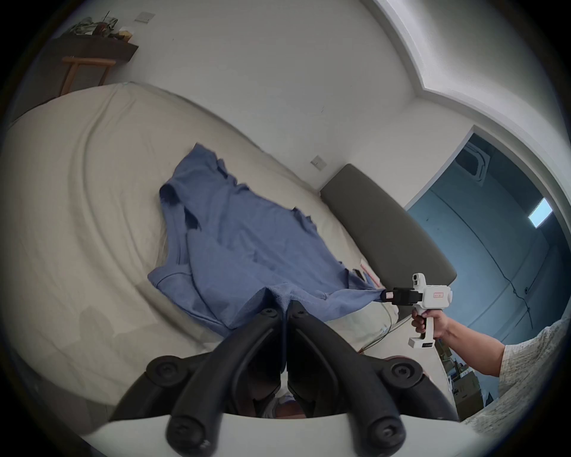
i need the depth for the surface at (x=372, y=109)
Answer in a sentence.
The distance from the camera to the surface at (x=372, y=109) is 130.0 centimeters.
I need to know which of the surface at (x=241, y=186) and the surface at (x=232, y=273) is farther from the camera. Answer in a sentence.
Of the surface at (x=241, y=186) and the surface at (x=232, y=273), the one with the larger depth is the surface at (x=241, y=186).
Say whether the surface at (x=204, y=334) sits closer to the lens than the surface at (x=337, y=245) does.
yes
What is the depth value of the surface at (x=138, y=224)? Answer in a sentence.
The range from the camera to the surface at (x=138, y=224) is 19.9 centimeters.
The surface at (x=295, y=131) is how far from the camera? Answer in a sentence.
The camera is separated from the surface at (x=295, y=131) by 133.4 centimeters.
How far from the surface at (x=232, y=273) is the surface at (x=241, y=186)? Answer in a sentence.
In the real scene, the surface at (x=241, y=186) and the surface at (x=232, y=273) are separated by 34.0 centimeters, point to point.
